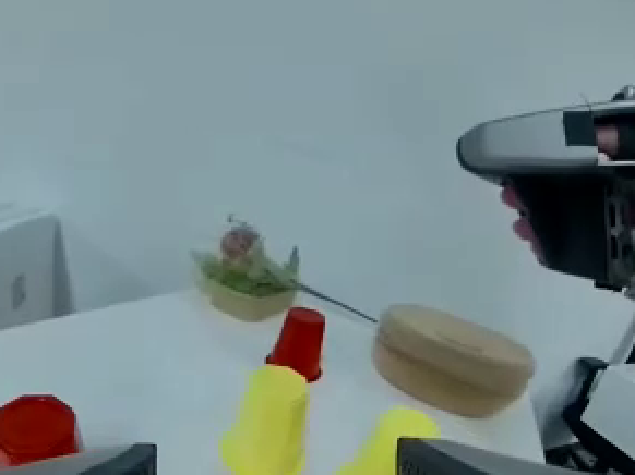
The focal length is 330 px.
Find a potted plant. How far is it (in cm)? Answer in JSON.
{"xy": [243, 279], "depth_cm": 53.7}
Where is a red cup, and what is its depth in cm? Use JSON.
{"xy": [300, 338], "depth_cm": 38.2}
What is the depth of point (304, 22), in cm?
62.1
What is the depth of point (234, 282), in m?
0.544
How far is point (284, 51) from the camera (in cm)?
63.6
